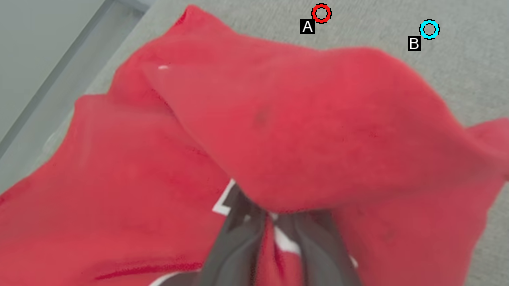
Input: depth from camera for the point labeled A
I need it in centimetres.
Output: 24.6 cm.
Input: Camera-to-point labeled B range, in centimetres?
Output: 23.2 cm.
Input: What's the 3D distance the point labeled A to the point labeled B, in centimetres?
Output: 8.1 cm.
